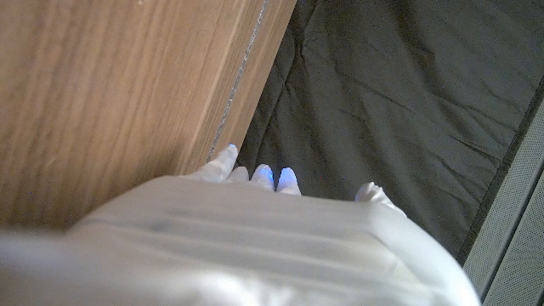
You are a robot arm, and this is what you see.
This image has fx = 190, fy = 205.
**Please tell me the depth of the surface at (162, 97) as seen from the camera. I need it in cm.**
The surface at (162, 97) is at a depth of 15.3 cm.

**How far into the scene is the surface at (318, 129), counting from the camera, in cm?**
The surface at (318, 129) has a depth from the camera of 58.1 cm.

**What depth does the camera see the surface at (147, 110) at, in cm?**
Measured from the camera, the surface at (147, 110) is 14.2 cm away.

**In this picture, how far from the camera is the surface at (236, 62), in cm?**
Looking through the camera, the surface at (236, 62) is about 27.8 cm away.

**What's the camera's distance to the surface at (426, 39), in cm?**
The estimated depth of the surface at (426, 39) from the camera is 58.5 cm.

**How far is the surface at (126, 65) located from the surface at (147, 110), in cm?**
The distance from the surface at (126, 65) to the surface at (147, 110) is 3.6 cm.

**Check whether the distance from the camera to the surface at (126, 65) exceeds 5 cm.**
yes

**Checking: how far is the surface at (181, 99) from my camera right now, in cm?**
From the viewpoint of this photo, the surface at (181, 99) is 17.9 cm away.

